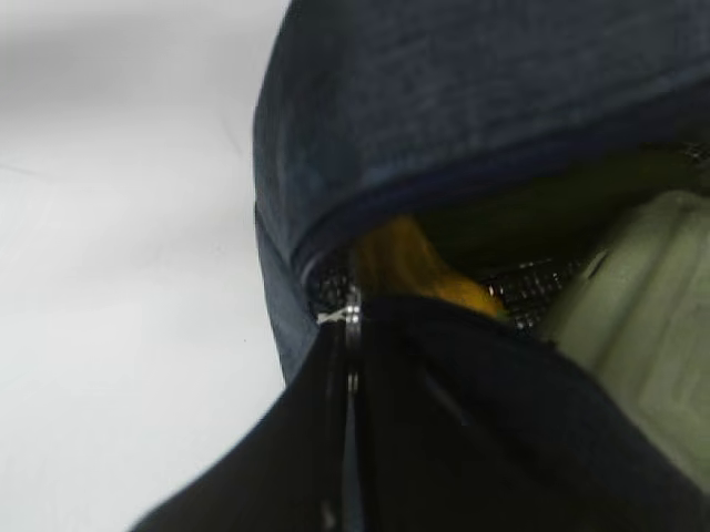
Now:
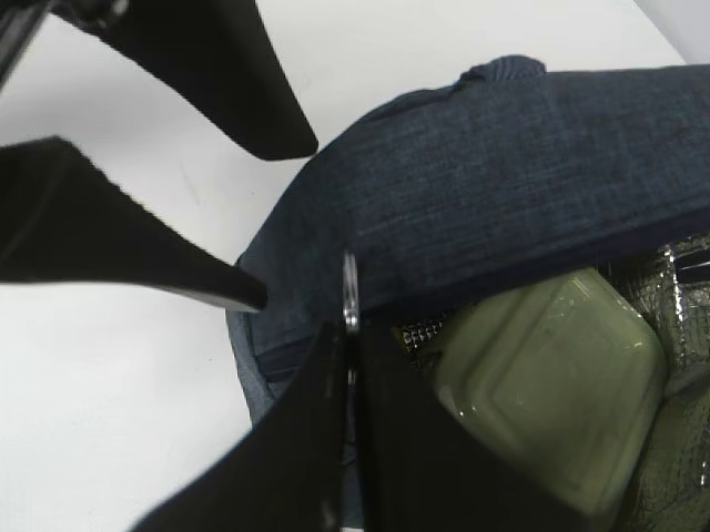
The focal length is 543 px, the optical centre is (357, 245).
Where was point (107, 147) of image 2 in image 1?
[115, 102]
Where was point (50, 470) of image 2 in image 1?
[19, 470]
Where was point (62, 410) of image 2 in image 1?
[39, 398]
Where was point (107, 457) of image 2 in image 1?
[87, 458]
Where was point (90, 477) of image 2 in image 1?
[66, 481]
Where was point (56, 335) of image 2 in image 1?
[39, 308]
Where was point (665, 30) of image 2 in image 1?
out of view
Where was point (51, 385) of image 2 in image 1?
[29, 367]
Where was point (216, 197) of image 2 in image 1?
[237, 158]
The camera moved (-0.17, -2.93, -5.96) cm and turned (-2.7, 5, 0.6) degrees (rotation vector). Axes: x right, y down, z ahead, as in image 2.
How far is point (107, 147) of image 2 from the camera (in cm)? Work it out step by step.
Match in image 1: (115, 102)
Lens distortion: small
Without the rotation = (115, 102) rotated by (2.7, -5, -0.6) degrees = (50, 70)
Shift in y = 70 - 147 = -77 px
Pixels from centre = 70 - 245 = -175 px
Depth = (focal length * move down - pixels from centre * move ahead) / shift = (543 * (-2.93) - (-175) * (-5.96)) / (-77) = (-1590.99 - 1043) / (-77) = -2633.99 / (-77) = 34.2 cm
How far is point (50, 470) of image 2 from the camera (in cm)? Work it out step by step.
Match in image 1: (19, 470)
Lens distortion: small
Without the rotation = (19, 470) rotated by (2.7, -5, -0.6) degrees = (-41, 457)
Shift in x = -41 - 50 = -91 px
Pixels from centre = -41 - 357 = -398 px
Depth = (focal length * move right - pixels from centre * move ahead) / shift = (543 * (-0.17) - (-398) * (-5.96)) / (-91) = (-92.31 - 2372.08) / (-91) = -2464.39 / (-91) = 27.1 cm
